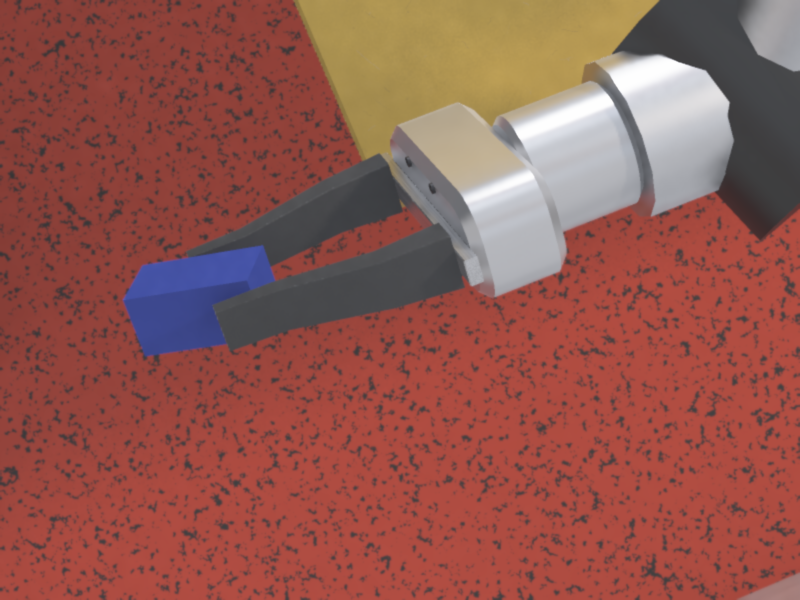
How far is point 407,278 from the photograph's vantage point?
734mm

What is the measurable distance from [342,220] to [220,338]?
0.09 meters

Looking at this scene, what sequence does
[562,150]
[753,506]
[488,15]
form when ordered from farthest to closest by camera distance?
1. [753,506]
2. [488,15]
3. [562,150]

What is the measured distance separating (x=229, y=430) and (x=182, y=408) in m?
0.05

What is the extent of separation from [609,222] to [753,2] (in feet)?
3.13

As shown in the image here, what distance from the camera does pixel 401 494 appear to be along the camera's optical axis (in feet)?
5.53

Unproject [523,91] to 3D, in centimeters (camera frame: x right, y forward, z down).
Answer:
(6.4, 93.5, -10.8)

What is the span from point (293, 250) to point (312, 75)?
95.7 cm

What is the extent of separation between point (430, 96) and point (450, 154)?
0.576ft

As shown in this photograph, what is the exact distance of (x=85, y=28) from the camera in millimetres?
1759

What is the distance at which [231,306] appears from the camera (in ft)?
2.41

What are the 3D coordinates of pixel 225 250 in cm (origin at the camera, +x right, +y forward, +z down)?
(-7.6, 78.9, -2.2)

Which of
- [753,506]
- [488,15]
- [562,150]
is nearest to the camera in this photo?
[562,150]

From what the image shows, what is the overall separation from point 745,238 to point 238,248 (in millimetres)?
989

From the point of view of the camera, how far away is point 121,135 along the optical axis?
68.65 inches

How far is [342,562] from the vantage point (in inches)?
66.15

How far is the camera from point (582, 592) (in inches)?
65.52

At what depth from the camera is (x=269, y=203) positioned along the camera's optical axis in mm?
1727

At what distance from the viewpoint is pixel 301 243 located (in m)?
0.80

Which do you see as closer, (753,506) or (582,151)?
(582,151)

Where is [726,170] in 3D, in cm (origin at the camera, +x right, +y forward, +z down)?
(14.0, 77.7, -5.6)

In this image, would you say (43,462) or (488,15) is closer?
(488,15)
